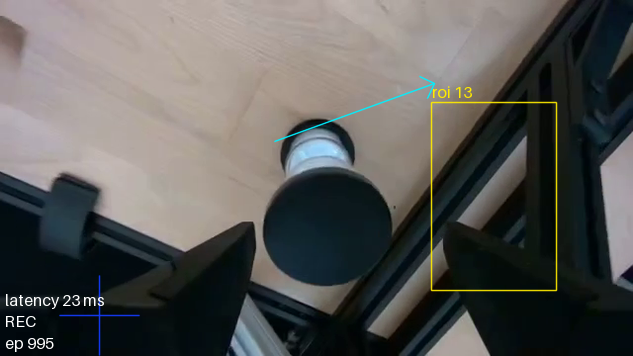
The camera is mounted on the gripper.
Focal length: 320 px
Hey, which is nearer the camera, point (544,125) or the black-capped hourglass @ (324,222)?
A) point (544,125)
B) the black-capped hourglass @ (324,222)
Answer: B
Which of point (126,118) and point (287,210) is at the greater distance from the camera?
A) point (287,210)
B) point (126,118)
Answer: B
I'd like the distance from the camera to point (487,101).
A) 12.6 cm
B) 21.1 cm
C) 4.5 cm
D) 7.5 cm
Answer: B
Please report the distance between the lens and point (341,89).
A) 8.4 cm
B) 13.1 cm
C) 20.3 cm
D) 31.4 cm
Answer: C
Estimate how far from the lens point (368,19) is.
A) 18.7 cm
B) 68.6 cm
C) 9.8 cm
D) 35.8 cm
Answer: A
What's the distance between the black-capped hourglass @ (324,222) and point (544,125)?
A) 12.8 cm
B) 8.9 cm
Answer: A
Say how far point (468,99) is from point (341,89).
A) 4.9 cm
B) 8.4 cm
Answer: B
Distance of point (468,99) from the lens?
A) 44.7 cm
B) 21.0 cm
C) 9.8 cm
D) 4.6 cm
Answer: B
